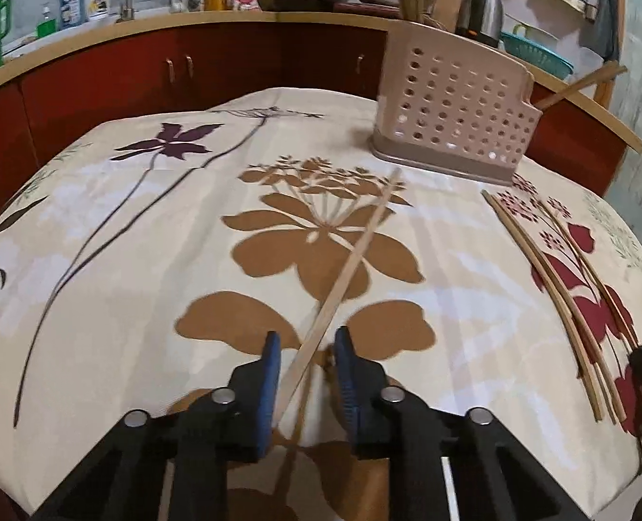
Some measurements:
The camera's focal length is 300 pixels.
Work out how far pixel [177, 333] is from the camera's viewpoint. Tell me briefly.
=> About 5.0in.
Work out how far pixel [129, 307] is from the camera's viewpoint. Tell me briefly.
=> About 5.2in.
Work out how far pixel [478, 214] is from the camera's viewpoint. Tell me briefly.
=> About 9.3in.
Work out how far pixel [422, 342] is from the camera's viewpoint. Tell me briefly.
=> About 5.5in.
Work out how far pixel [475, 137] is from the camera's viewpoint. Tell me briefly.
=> About 10.1in.
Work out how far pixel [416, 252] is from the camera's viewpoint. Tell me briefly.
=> About 7.4in.
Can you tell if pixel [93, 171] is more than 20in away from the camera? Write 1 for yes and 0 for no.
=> 0
